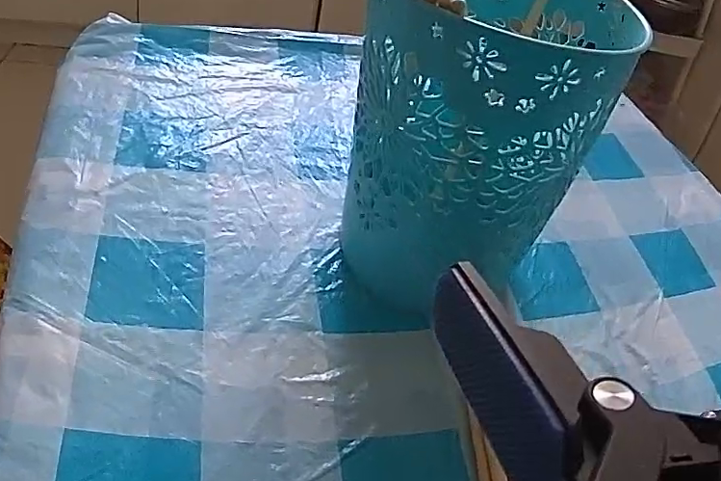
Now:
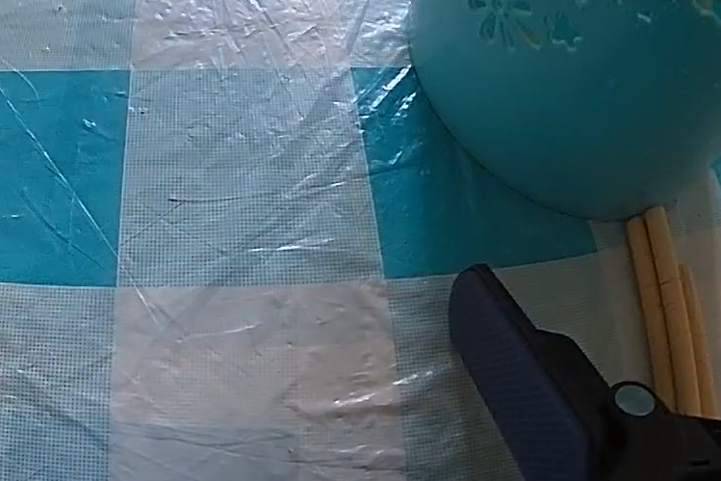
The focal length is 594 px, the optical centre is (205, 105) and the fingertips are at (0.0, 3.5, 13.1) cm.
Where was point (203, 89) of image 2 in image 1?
[240, 254]
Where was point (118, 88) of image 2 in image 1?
[199, 251]
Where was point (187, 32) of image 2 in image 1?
[231, 228]
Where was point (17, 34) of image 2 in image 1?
[145, 221]
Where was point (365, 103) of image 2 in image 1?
[316, 264]
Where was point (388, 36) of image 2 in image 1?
[329, 234]
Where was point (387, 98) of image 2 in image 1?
[326, 262]
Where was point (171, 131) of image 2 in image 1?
[225, 271]
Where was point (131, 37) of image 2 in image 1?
[204, 229]
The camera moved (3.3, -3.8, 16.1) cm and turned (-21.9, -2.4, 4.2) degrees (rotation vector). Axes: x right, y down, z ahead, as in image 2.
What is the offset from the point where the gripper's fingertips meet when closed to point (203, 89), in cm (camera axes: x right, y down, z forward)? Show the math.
In image 1: (240, 254)
Lens distortion: too large to triangulate
Estimated depth ~ 14.4 cm
Right of the camera = (x - centre x) * depth / focal length = (203 - 205) * 14.4 / 594 = 0.0 cm
Down from the camera = (y - centre y) * depth / focal length = (89 - 105) * 14.4 / 594 = -0.4 cm
Offset = (right, down, depth) - fingertips = (0.0, -0.4, 14.4) - (0.0, 3.5, 13.1) = (0.0, -3.9, 1.3) cm
Would closing now pinch that exact spot? no
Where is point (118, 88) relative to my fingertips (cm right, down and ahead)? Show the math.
In image 1: (199, 251)
Lens distortion: small
Corrected for the turn = (199, 251) rotated by (21.9, 2.4, -4.2) degrees = (226, 20)
Shift in x = 226 - 118 = 108 px
Pixels from centre = 226 - 205 = 21 px
Depth = (focal length * move right - pixels from centre * move ahead) / shift = (594 * 3.3 - 21 * 16.1) / 108 = (1960.2 - 338.1) / 108 = 1622.1 / 108 = 15.0 cm
Right of the camera = (x - centre x) * depth / focal length = (118 - 205) * 15.0 / 594 = -2.2 cm
Down from the camera = (y - centre y) * depth / focal length = (88 - 105) * 15.0 / 594 = -0.4 cm
Offset = (right, down, depth) - fingertips = (-2.2, -0.4, 15.0) - (0.0, 3.5, 13.1) = (-2.2, -3.9, 1.9) cm
Would closing now pinch that exact spot? no
